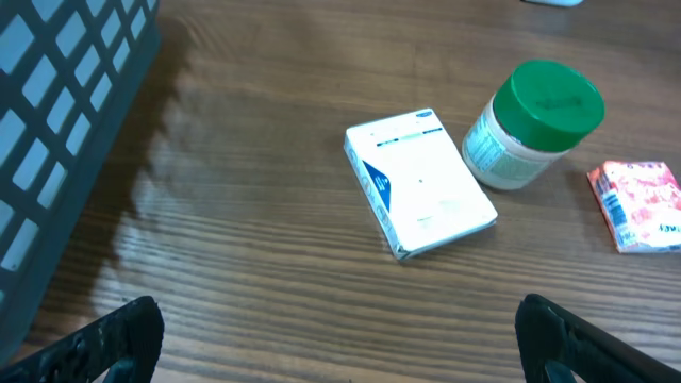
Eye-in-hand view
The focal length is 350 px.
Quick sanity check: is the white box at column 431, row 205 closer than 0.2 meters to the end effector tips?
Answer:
Yes.
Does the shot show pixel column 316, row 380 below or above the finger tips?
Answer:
Pixel column 316, row 380 appears below the finger tips in the shot.
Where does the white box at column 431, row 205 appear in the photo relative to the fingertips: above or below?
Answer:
In the photo, the white box at column 431, row 205 is above the fingertips.
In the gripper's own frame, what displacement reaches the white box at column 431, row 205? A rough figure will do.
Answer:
Measured from the fingertips in gripper coordinates, the white box at column 431, row 205 lies 7 centimeters right, 5 centimeters down and 15 centimeters forward.
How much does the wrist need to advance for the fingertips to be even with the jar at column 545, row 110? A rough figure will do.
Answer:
Moving straight along its axis, the tool tip reaches the level of the jar at column 545, row 110 after 16 centimeters.
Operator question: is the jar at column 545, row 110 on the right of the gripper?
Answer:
Yes.
